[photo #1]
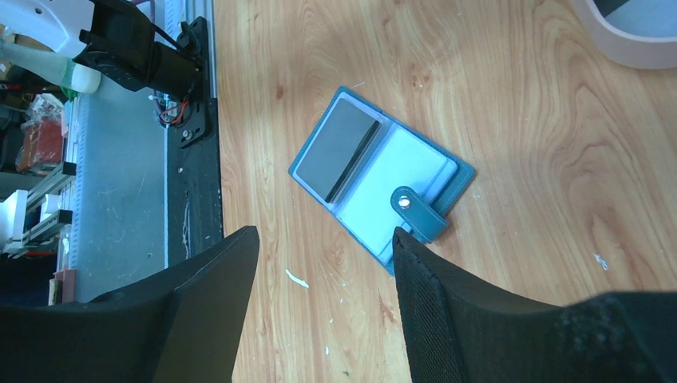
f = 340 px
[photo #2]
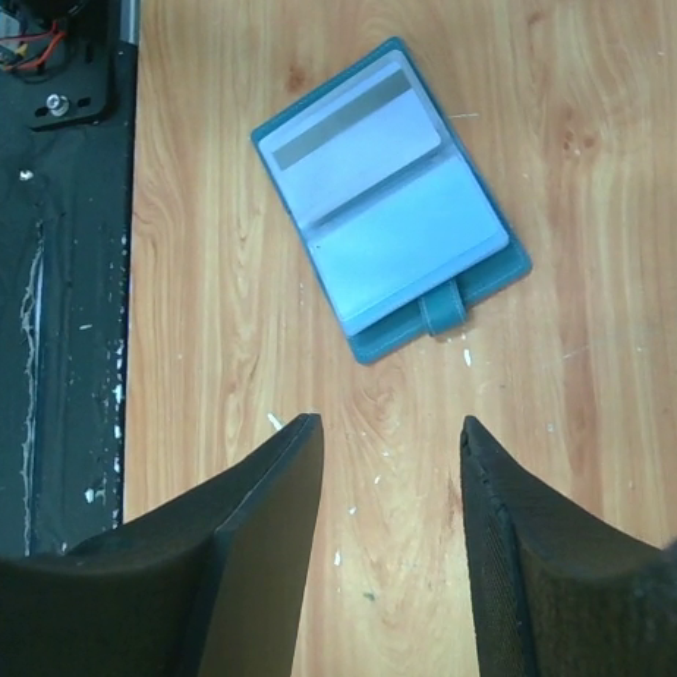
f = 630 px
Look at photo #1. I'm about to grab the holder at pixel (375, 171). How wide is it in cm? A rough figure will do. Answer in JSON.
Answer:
{"value_cm": 10}
